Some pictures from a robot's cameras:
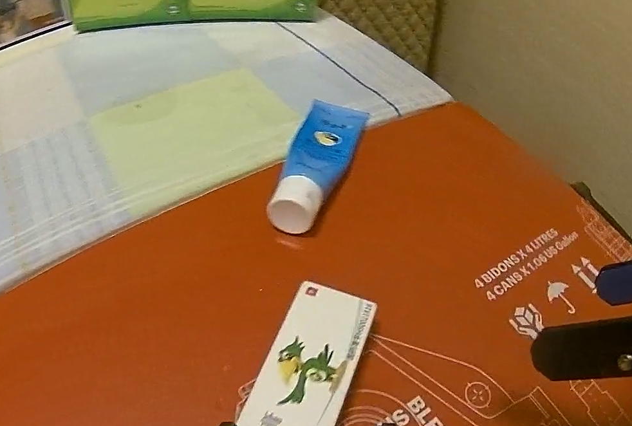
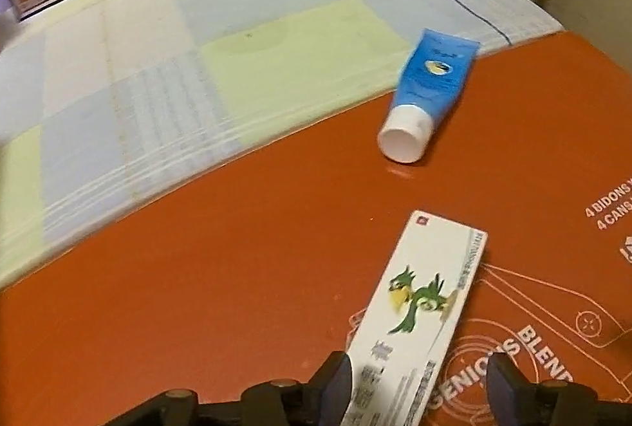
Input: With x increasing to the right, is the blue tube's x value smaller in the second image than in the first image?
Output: No.
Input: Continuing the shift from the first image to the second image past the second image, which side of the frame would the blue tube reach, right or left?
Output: Right.
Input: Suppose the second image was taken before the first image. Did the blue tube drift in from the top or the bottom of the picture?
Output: The top.
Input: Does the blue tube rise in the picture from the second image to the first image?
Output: No.
